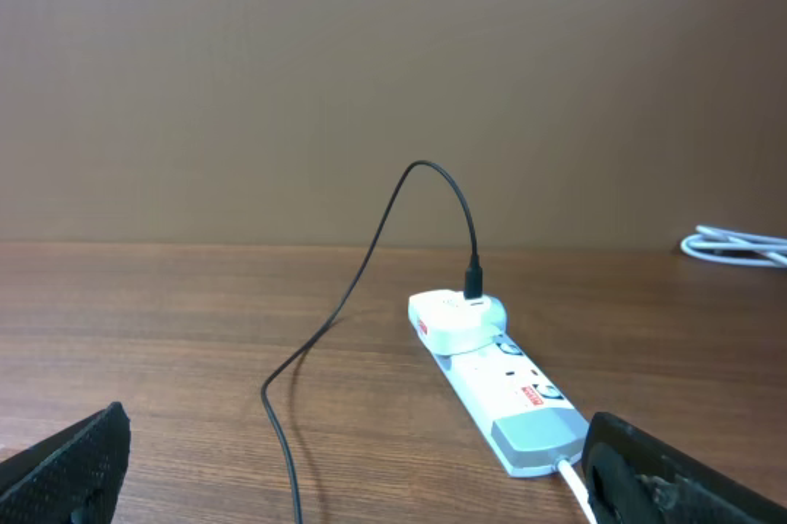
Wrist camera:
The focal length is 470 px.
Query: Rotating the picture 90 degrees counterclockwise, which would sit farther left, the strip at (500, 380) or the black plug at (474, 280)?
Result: the black plug
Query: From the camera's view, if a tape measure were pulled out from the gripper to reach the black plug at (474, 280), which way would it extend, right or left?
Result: right
